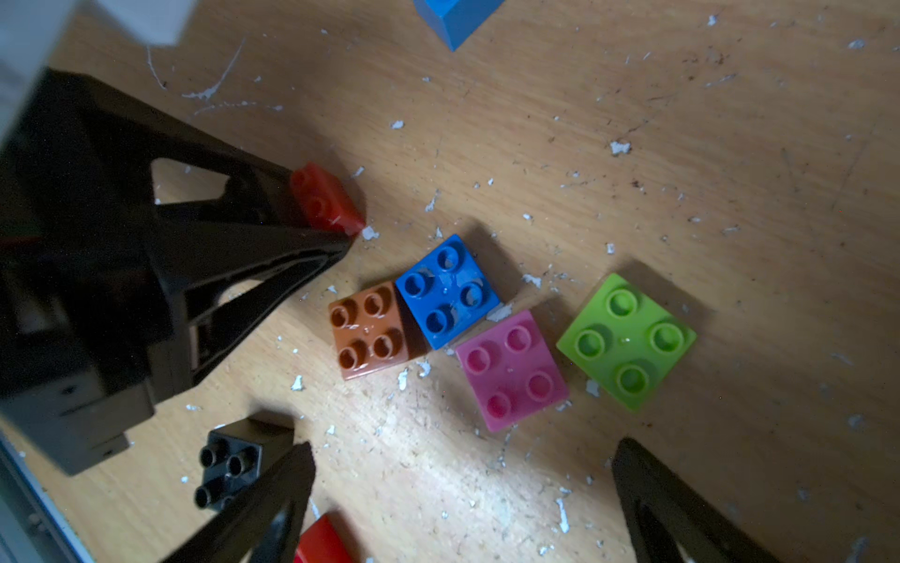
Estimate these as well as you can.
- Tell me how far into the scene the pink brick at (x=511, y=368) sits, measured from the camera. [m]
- 0.113m.
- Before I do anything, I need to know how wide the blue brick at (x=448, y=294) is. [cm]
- 3.1cm.
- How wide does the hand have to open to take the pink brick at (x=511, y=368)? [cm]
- 3.0cm.
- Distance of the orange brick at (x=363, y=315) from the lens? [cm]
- 13.0cm.
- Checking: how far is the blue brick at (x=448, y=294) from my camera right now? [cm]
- 12.2cm.
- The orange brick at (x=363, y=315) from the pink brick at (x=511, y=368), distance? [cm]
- 6.2cm.
